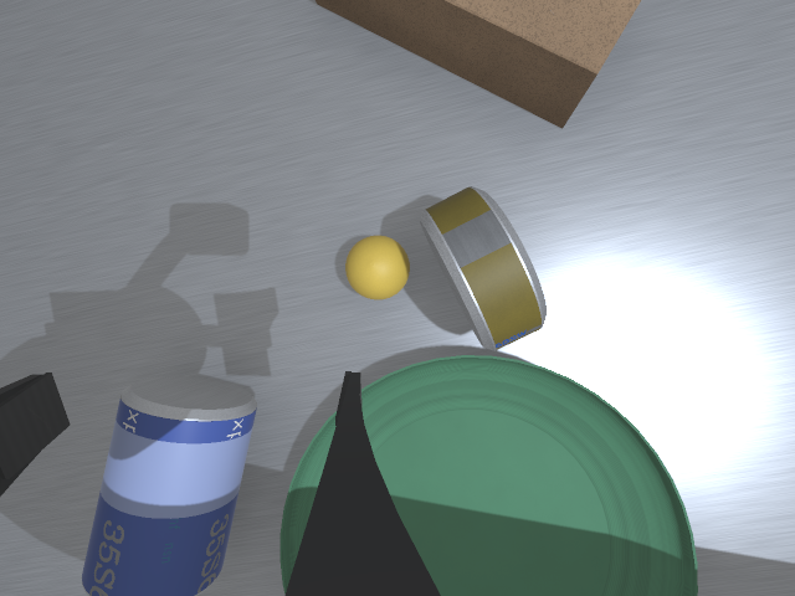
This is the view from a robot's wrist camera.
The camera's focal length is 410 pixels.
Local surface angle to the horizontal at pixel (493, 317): 35 deg
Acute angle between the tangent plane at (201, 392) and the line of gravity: 0 deg
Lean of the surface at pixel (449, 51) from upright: 0 deg
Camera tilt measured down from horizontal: 83 deg
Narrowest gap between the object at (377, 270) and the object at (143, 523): 9.3 cm
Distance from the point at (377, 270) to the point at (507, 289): 8.0 cm
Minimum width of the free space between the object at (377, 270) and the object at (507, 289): 1.5 cm
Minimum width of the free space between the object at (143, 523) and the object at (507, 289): 13.9 cm
